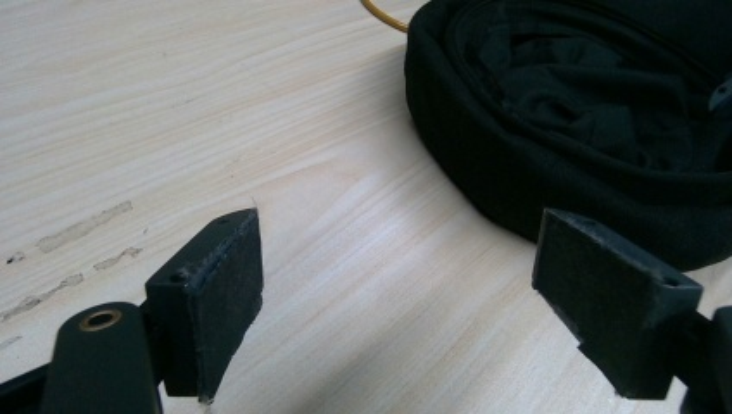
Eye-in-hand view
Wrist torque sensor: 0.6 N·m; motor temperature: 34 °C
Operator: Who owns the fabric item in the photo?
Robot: The photo cannot show that.
Operator: What distance is the black hat @ column 560, row 111 from the camera at in inches? Format: JSON
Robot: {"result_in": 7.8}
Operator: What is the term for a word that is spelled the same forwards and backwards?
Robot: A palindrome.
Operator: How far is pixel column 116, row 81 from where the picture was taken in inches? Format: JSON
Robot: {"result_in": 8.9}
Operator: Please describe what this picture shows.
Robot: Two dark gripper fingers are held over a light, wood-grained surface, with a black fabric item at the upper right and part of a thin yellowish cord at the top.
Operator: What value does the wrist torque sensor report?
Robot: 0.6 N·m
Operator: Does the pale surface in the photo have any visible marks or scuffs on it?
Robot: Yes, there are visible marks on the surface at the left.
